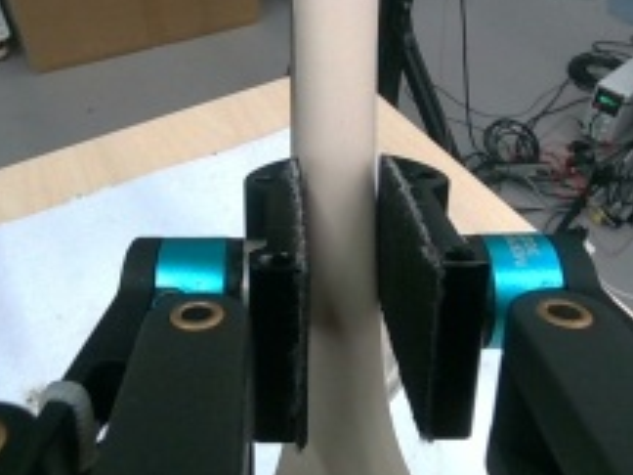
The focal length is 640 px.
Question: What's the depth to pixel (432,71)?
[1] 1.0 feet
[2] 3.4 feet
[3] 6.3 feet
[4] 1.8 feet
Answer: 3

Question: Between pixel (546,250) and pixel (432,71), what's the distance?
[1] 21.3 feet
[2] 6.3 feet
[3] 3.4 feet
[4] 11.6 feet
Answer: 2

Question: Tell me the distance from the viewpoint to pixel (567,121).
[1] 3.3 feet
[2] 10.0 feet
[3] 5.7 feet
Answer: 3

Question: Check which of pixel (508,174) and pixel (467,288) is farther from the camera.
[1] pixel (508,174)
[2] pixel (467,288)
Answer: 1

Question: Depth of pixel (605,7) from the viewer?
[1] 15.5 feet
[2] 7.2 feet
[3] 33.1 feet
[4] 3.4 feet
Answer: 2

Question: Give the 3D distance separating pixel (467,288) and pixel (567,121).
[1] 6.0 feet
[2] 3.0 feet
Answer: 1

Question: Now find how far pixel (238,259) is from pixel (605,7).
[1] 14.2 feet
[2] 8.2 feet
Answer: 2

